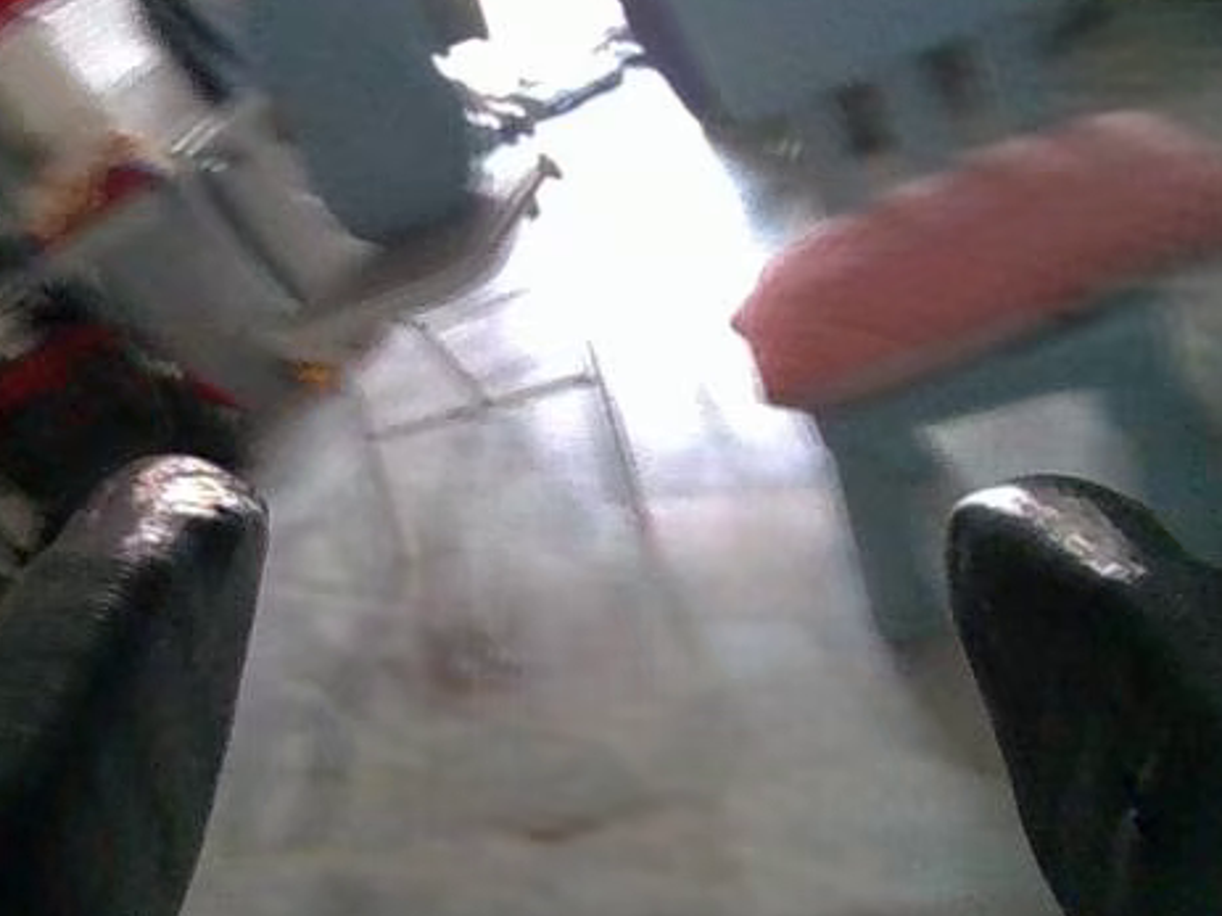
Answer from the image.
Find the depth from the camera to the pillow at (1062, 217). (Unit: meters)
0.861 meters

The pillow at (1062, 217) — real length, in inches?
15.7 inches

